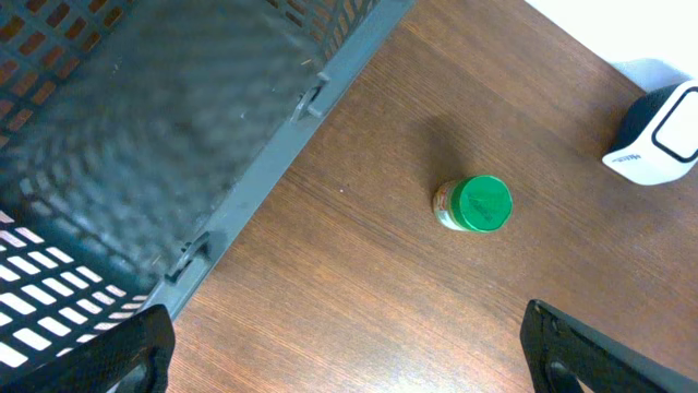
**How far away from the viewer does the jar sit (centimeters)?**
40.6

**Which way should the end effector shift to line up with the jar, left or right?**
right

